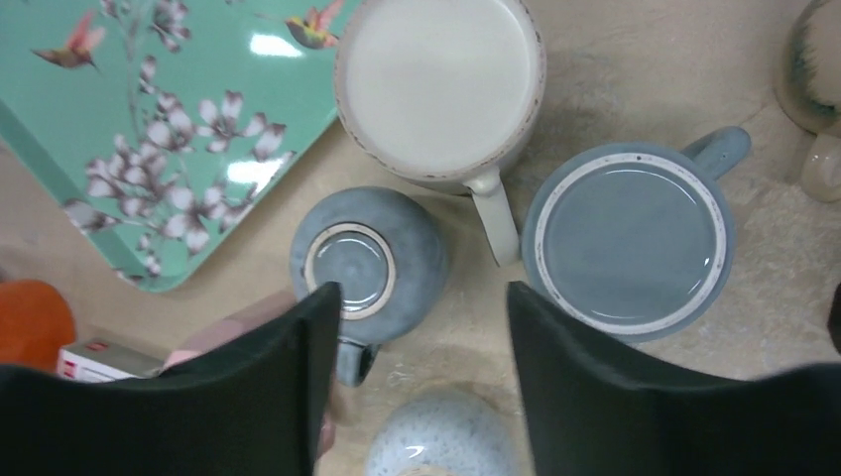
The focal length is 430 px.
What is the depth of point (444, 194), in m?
0.311
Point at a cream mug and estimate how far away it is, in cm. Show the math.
Pixel: (439, 78)
Edges: (339, 107), (530, 135)
Span in the image = sqrt((530 - 339)^2 + (135 - 107)^2) = 193 px
Actual span: about 9.2 cm
Depth = focal length * actual span / span in the image = 430 * 9.2 / 193 = 20.5 cm
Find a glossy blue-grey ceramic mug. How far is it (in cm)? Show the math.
Pixel: (629, 232)
Edges: (529, 210), (734, 242)
Span in the image = sqrt((734 - 529)^2 + (242 - 210)^2) = 207 px
Actual span: about 9.9 cm
Depth = focal length * actual span / span in the image = 430 * 9.9 / 207 = 20.6 cm
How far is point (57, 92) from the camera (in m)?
0.355
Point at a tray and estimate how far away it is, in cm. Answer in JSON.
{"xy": [168, 104], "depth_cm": 33.8}
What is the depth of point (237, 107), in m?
0.328
